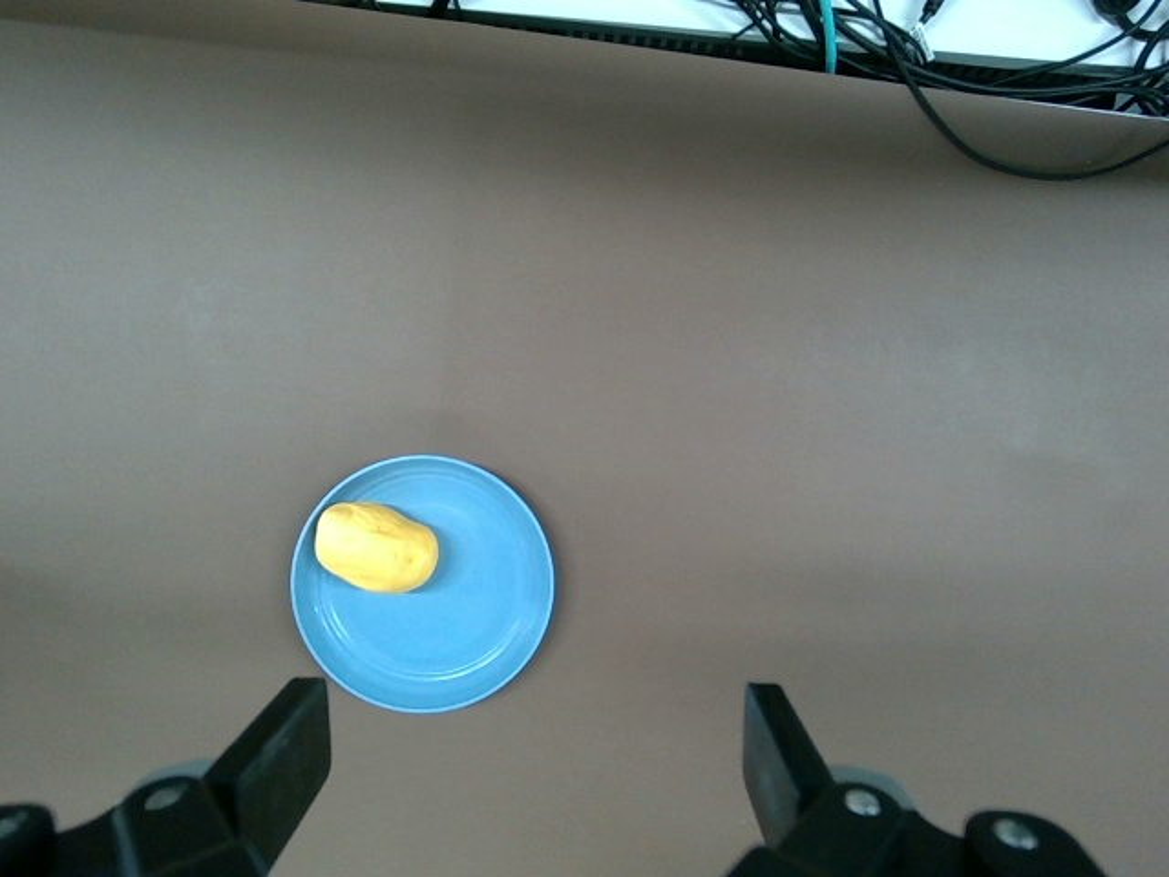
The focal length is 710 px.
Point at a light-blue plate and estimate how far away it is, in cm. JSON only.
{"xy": [441, 647], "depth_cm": 55.3}
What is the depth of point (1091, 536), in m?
0.584
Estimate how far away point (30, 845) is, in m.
0.096
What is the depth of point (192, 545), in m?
0.552
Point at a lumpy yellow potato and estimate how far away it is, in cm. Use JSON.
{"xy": [371, 547], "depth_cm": 50.3}
